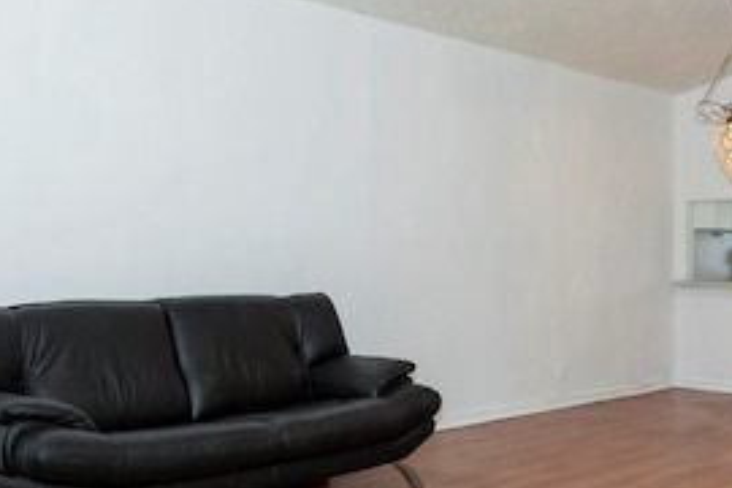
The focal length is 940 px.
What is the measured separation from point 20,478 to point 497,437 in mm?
3391

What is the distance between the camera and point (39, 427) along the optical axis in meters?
3.04

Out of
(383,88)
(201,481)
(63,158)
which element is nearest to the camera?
(201,481)

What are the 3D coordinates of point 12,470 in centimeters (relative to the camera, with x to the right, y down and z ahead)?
(-117, 75, 297)

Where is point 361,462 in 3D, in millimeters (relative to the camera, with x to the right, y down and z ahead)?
(-22, 914, 3867)

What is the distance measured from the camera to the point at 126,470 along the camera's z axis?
119 inches

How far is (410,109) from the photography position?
19.3 feet

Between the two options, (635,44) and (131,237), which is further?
(635,44)

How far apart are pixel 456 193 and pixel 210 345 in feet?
8.18

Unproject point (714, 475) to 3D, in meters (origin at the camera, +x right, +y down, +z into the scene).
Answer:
(1.72, 1.16, 4.74)

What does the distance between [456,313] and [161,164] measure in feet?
7.79

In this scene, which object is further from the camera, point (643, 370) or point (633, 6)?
point (643, 370)

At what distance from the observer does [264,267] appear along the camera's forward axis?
16.4 ft

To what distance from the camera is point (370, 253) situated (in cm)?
557

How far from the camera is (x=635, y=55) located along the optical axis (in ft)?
22.9

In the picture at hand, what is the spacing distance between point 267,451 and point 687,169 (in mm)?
5708

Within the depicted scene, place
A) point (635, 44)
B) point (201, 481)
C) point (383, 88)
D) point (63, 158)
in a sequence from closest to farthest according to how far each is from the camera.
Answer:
point (201, 481) → point (63, 158) → point (383, 88) → point (635, 44)

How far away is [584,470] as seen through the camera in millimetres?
4841

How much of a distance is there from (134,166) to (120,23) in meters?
0.66

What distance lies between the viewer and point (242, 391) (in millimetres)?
4136

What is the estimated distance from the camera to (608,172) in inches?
294

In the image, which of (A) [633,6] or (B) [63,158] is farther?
(A) [633,6]

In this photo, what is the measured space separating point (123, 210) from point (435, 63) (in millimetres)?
2464
